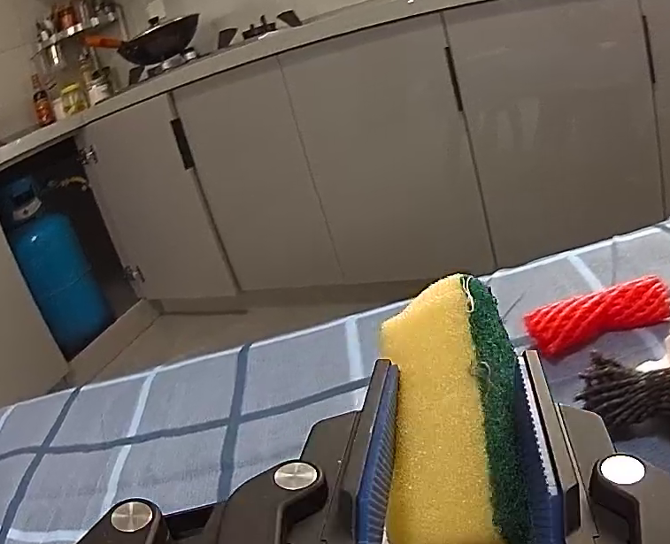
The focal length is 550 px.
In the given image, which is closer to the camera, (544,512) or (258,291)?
(544,512)

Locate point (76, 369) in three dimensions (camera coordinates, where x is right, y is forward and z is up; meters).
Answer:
(-0.865, 1.650, -0.323)

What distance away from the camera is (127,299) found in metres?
1.974

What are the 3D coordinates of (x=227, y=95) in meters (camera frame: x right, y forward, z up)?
(-0.302, 1.397, 0.462)

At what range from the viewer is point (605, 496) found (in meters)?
0.070

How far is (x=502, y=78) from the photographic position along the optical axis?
108.7 centimetres

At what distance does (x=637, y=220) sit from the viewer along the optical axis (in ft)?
3.645

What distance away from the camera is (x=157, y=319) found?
1.952 meters

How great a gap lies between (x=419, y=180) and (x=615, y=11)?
0.602 meters

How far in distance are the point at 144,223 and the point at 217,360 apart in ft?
4.508

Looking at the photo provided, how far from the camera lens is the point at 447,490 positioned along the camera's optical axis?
0.100m

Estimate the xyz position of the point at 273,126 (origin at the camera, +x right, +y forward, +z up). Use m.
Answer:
(-0.166, 1.382, 0.372)

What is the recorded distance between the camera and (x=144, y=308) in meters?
1.940

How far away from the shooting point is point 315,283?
1578 millimetres

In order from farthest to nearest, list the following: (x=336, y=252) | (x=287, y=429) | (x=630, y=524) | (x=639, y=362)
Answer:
1. (x=336, y=252)
2. (x=287, y=429)
3. (x=639, y=362)
4. (x=630, y=524)

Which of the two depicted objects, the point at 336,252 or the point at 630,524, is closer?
the point at 630,524

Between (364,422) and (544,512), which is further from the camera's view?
(364,422)

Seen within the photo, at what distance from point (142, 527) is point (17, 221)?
190.1 centimetres

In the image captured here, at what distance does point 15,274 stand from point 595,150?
5.285 ft

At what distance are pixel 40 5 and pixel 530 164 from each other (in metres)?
2.180

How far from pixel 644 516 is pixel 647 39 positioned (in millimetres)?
1149

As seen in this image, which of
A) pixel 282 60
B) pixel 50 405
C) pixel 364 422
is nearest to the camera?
pixel 364 422

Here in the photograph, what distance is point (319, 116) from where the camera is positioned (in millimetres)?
1315
